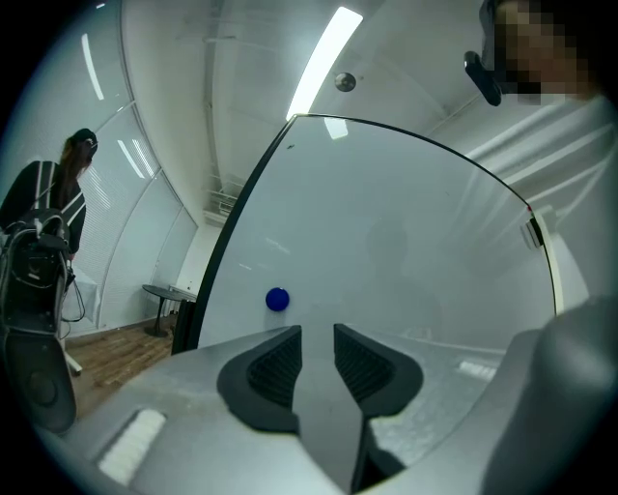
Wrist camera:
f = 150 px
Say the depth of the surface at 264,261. 200 millimetres
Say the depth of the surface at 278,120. 1647 millimetres
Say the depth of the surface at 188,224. 2722 millimetres
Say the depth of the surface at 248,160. 2372 millimetres
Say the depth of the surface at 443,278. 182 millimetres
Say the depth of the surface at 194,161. 2003 millimetres
